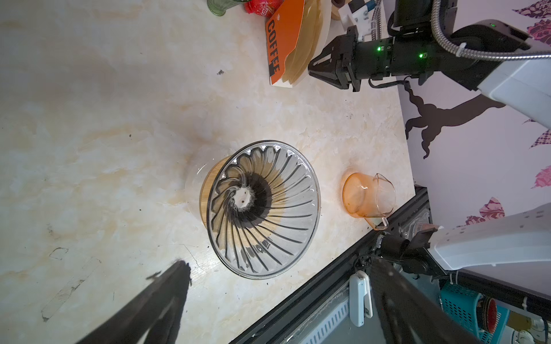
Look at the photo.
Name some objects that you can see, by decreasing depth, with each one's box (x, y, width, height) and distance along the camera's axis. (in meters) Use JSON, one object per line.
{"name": "teal plastic basket", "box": [441, 283, 68, 61], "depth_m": 0.647}
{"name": "white power strip", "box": [302, 298, 47, 46], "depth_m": 0.444}
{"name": "orange glass cup", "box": [342, 173, 54, 57], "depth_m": 0.435}
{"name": "orange coffee filter box", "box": [265, 0, 66, 88], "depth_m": 0.310}

